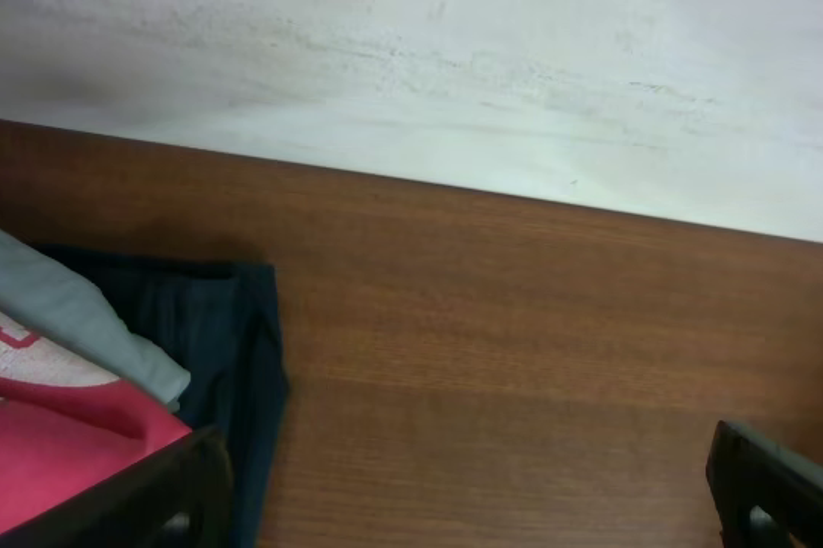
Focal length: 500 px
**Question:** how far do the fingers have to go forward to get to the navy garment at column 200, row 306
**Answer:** 171 mm

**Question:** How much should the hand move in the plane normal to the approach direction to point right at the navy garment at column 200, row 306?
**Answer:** 155 mm left; 67 mm down

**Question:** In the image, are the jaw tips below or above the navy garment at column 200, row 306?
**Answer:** below

